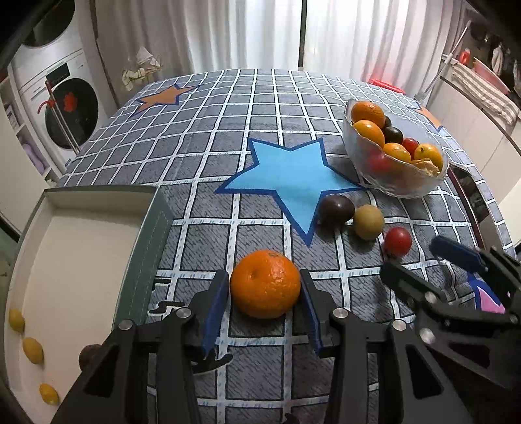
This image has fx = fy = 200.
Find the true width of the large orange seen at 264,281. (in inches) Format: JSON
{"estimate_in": 1.4}
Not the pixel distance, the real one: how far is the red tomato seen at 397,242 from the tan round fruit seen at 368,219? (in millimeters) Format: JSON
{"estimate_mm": 29}
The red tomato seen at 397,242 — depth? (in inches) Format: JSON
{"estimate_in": 4.8}
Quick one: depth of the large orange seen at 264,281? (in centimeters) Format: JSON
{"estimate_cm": 9.3}
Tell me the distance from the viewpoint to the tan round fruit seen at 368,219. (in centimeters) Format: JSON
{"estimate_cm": 12.9}
